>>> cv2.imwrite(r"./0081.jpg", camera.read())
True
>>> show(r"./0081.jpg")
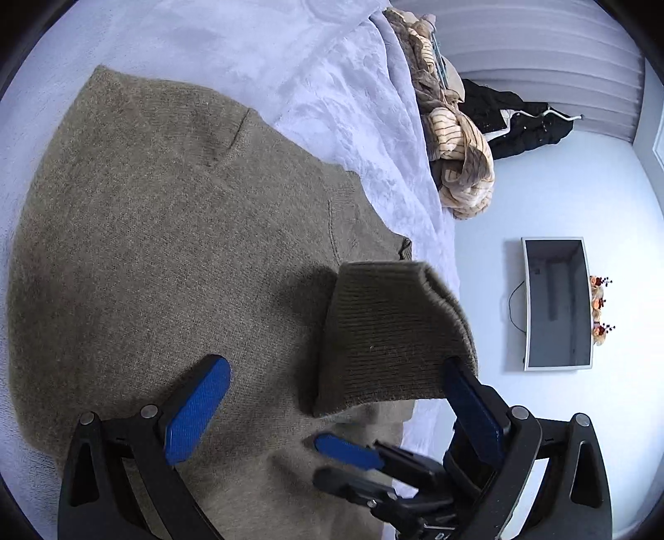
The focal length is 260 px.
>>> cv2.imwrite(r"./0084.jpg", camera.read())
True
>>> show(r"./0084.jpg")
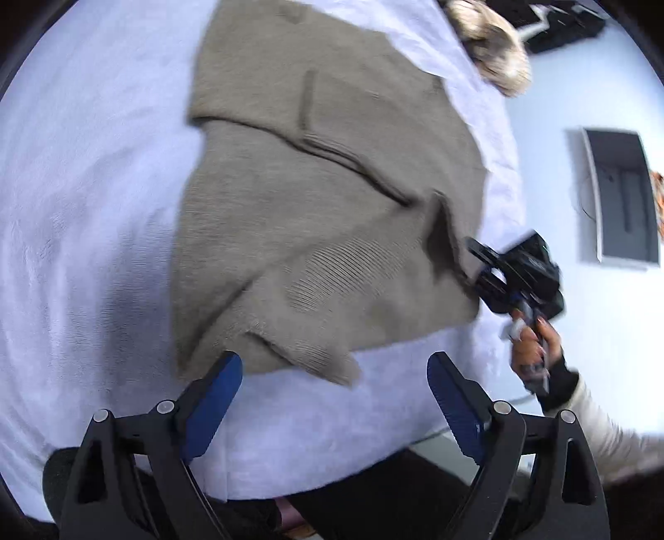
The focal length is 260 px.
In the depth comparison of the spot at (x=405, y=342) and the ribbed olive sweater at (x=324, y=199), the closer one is the ribbed olive sweater at (x=324, y=199).
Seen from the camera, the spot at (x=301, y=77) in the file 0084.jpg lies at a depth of one hundred seventy-two millimetres.
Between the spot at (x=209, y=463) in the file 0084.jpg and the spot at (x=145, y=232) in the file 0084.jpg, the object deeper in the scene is the spot at (x=209, y=463) in the file 0084.jpg.
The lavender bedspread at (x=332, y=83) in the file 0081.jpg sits two hundred eleven millimetres from the camera.
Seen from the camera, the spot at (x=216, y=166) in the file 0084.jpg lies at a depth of one hundred forty-four millimetres.
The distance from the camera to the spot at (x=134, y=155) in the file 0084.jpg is one hundred thirteen millimetres.
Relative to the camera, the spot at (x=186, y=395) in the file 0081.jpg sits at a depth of seventy-seven millimetres.
